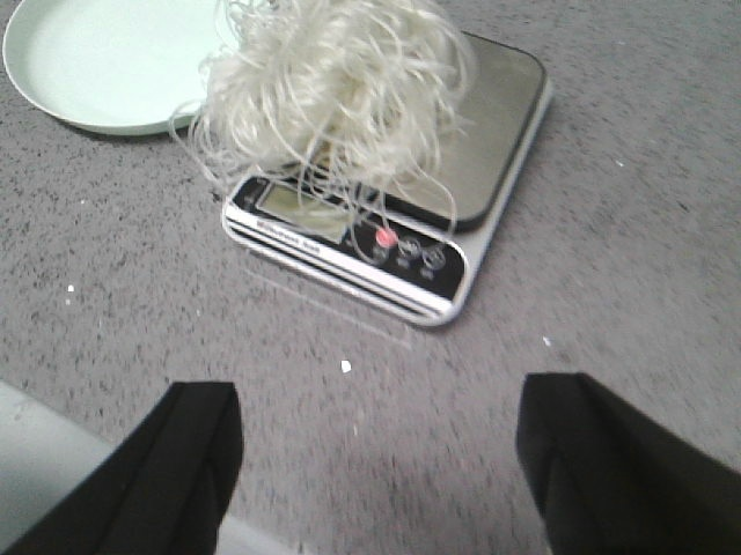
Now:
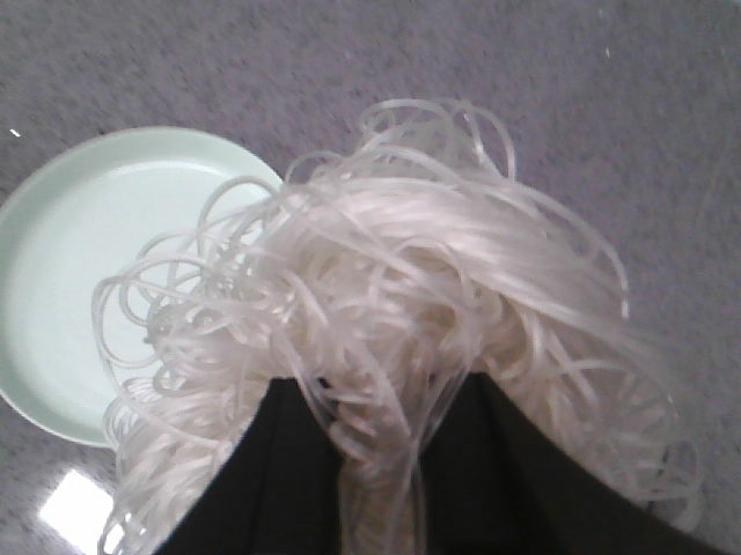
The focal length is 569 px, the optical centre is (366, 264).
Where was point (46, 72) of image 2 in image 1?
out of view
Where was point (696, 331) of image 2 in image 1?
[572, 56]
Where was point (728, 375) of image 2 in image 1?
[597, 81]
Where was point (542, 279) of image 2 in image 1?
out of view
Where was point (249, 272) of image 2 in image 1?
out of view
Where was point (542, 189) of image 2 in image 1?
out of view
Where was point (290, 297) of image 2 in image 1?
out of view
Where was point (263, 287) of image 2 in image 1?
out of view
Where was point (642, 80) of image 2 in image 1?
out of view
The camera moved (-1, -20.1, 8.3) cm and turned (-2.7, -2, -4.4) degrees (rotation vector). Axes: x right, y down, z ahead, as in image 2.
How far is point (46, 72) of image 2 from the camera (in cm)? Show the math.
Same point in image 1: out of view, so can't triangulate
Depth ≈ 39.6 cm
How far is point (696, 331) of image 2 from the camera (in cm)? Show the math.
Same point in image 1: (572, 56)
Lens distortion: small
Without the rotation = (572, 56) rotated by (2.7, 2, 4.4) degrees = (616, 40)
Shift in y = 40 - 331 = -291 px
Pixels from centre = 40 - 264 = -224 px
Depth = (focal length · move down - pixels from centre · move ahead) / shift = (569 · (-20.1) - (-224) · 8.3) / (-291) = (-11436.9 - (-1859.2)) / (-291) = -9577.7 / (-291) = 32.9 cm
